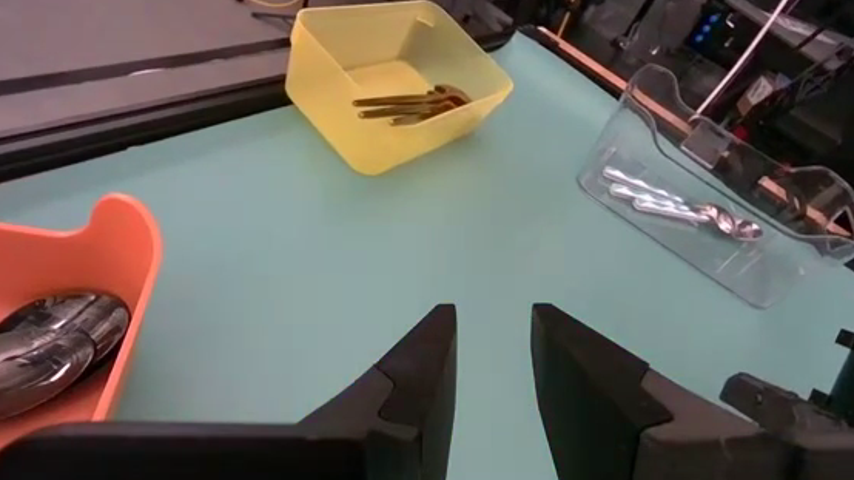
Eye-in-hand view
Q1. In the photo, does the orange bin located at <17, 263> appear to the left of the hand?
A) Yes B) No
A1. A)

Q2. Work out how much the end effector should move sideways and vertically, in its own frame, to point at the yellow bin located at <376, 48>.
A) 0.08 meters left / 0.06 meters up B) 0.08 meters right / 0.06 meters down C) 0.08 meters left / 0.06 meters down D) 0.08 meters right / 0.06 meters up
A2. A)

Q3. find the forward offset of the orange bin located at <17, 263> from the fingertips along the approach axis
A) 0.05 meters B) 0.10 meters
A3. B)

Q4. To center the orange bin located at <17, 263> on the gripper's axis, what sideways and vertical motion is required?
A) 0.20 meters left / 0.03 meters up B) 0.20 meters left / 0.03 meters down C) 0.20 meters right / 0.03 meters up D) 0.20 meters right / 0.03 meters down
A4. B)

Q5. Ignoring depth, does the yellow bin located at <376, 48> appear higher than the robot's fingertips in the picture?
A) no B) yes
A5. B)

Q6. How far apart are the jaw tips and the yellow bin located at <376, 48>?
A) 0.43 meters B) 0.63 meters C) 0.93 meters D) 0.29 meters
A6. A)

